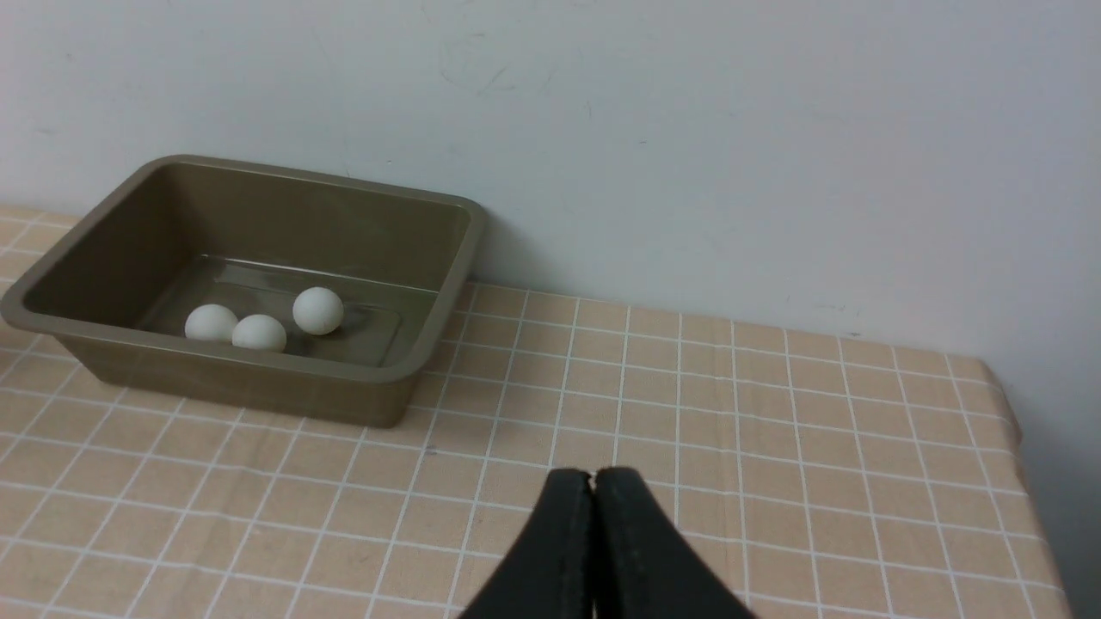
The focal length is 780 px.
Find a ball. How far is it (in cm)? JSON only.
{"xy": [319, 306], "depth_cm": 64.1}
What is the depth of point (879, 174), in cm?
60.0
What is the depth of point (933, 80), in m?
0.546
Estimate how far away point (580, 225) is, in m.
0.677
